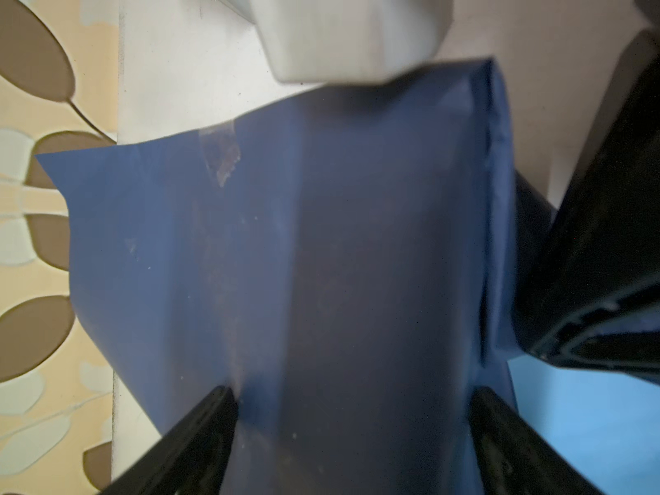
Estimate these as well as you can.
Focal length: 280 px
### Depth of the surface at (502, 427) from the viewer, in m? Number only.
0.071

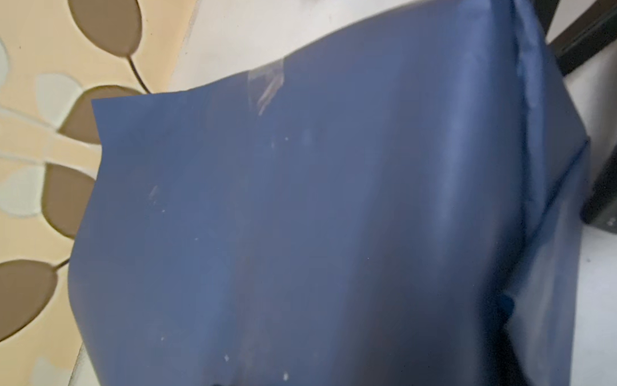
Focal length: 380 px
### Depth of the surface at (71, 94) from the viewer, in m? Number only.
0.487

